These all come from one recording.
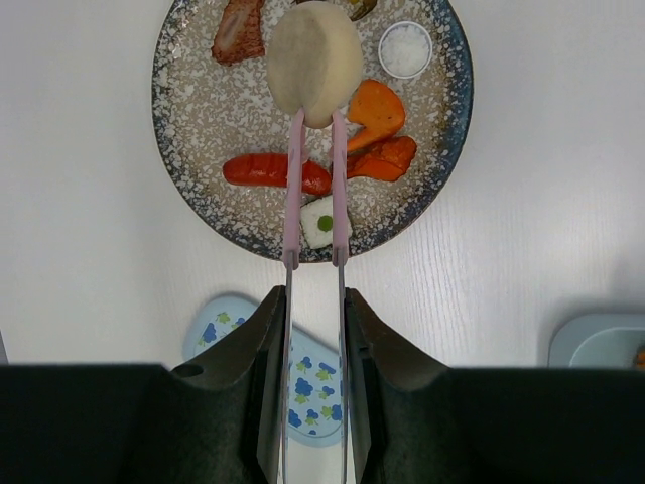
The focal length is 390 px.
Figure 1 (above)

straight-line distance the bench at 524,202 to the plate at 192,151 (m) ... 0.299
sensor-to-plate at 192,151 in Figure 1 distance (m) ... 0.354
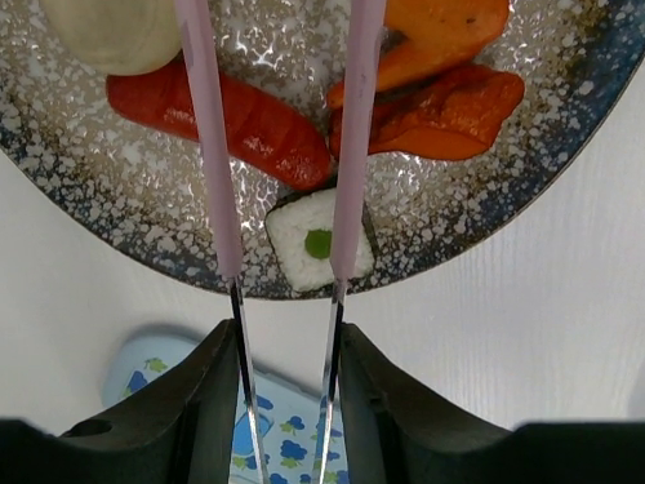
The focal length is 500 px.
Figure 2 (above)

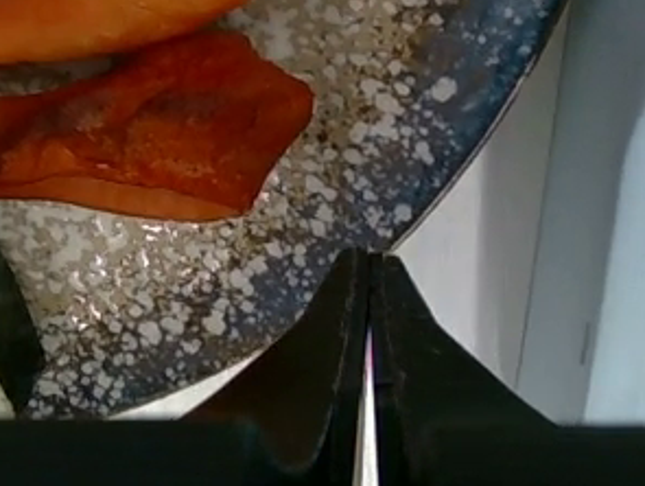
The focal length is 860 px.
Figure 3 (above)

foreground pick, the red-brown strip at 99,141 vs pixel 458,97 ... red-brown strip at 99,141
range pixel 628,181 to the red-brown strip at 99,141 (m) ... 0.083
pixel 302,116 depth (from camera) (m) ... 0.137
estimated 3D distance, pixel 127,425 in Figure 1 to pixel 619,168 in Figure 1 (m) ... 0.412
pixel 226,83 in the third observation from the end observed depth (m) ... 0.344
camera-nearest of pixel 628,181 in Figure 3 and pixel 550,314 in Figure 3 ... pixel 628,181 in Figure 3
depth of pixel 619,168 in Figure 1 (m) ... 0.332
